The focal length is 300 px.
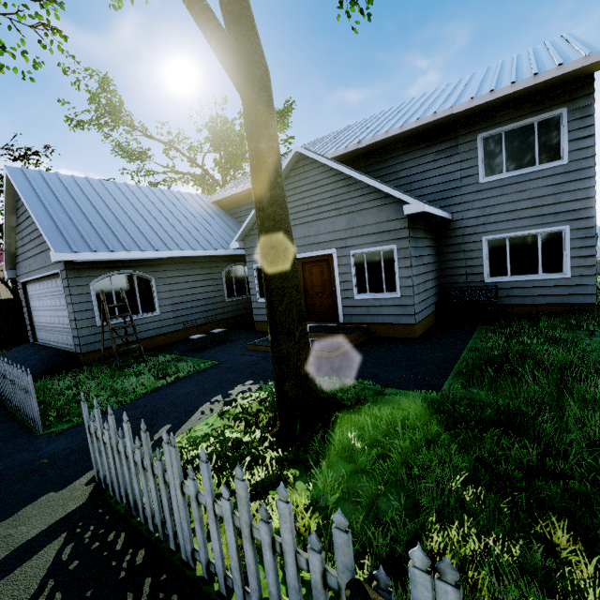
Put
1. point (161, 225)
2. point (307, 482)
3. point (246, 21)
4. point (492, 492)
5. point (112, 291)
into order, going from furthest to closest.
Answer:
point (161, 225), point (112, 291), point (246, 21), point (307, 482), point (492, 492)

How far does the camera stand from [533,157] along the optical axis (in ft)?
27.2

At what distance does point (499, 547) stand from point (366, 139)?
1100 cm

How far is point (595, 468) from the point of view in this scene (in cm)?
280

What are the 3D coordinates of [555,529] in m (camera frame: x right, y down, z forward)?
(1.87, 1.68, 2.20)

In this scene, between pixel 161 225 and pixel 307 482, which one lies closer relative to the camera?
pixel 307 482

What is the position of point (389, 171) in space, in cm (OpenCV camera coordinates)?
(316, -455, 1059)

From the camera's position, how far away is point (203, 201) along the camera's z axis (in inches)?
602

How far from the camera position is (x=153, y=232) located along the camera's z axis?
11016mm

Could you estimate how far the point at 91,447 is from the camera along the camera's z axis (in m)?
3.64

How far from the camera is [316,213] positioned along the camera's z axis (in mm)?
9195

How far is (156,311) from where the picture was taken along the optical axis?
35.2ft

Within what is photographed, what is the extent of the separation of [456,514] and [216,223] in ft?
45.2

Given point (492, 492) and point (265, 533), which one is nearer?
point (265, 533)

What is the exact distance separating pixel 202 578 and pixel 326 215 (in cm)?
828

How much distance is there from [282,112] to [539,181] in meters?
23.1

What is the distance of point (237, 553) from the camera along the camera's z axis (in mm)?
2049

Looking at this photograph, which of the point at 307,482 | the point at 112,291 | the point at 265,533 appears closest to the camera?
the point at 265,533

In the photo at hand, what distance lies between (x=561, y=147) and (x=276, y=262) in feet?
29.4

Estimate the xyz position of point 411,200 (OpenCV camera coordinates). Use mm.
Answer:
(2672, -2401, 7215)

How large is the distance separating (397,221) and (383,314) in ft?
8.23

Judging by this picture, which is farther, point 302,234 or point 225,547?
point 302,234

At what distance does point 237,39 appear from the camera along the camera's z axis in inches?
151
